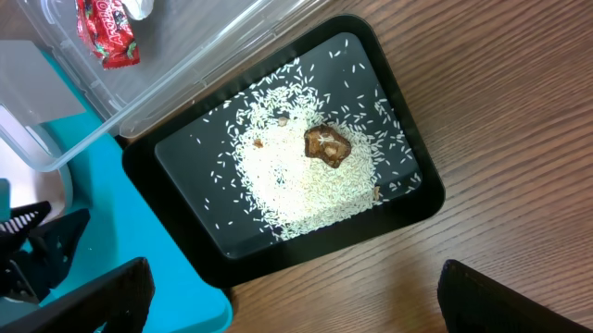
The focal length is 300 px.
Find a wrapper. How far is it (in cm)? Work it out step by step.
Pixel: (106, 33)
Endpoints: (83, 39), (129, 25)
Size in pixels = sqrt((129 - 83)^2 + (39 - 25)^2) = 48 px
Real size ≈ 4.1 cm
Distance = focal length * real size / size in pixels = 300 * 4.1 / 48 = 25.6 cm
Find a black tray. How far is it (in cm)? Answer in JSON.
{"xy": [413, 212], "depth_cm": 28.6}
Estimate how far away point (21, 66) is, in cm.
26.9
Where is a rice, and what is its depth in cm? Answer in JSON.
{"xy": [296, 176], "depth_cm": 31.3}
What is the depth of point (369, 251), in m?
0.334
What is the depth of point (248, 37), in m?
0.275
